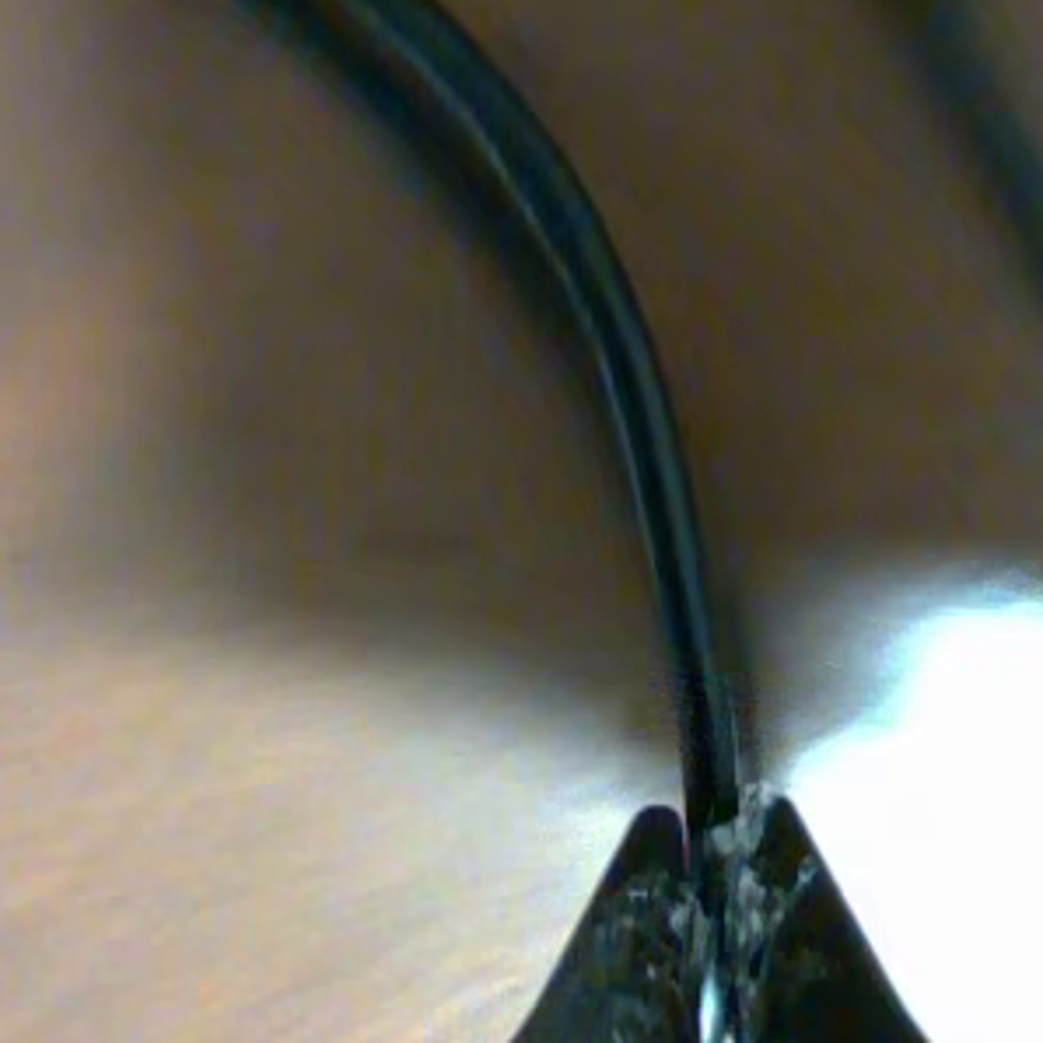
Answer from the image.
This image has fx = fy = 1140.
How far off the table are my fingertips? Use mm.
23 mm
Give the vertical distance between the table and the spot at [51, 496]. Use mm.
0 mm
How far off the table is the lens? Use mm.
100 mm
